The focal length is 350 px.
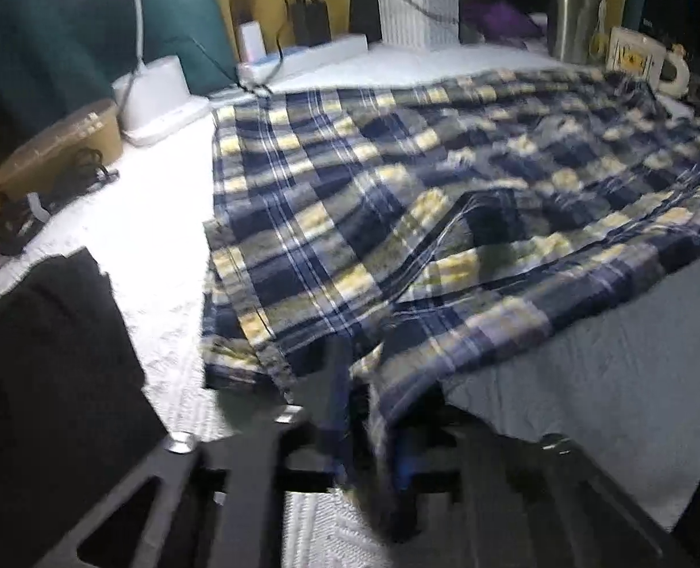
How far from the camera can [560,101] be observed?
267mm

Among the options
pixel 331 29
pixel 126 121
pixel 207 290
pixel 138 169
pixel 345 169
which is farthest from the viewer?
pixel 331 29

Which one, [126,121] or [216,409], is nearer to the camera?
[216,409]

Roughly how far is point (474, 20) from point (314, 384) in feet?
1.989

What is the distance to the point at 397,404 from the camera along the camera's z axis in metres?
0.088

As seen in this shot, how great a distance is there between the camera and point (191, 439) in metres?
0.071

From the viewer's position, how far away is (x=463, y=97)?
0.899 ft

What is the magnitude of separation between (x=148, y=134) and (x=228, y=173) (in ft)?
0.541

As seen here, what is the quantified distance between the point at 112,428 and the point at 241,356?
73mm

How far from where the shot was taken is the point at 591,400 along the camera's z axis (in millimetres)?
115

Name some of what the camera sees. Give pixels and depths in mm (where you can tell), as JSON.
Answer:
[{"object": "white desk lamp", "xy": [152, 103], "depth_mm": 315}, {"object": "plaid pants", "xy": [428, 198]}, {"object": "white textured cloth", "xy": [152, 246], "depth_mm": 203}, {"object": "black garment", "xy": [26, 371]}]

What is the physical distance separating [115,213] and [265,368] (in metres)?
0.205

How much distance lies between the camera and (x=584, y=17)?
30.7cm

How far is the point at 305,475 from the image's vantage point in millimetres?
66

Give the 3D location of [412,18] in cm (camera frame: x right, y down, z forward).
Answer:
(8.3, -36.7, 38.1)

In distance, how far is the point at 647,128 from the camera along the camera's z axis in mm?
211

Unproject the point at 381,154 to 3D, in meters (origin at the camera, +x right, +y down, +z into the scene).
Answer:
(0.021, -0.090, 0.233)

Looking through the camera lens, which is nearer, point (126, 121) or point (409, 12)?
point (126, 121)
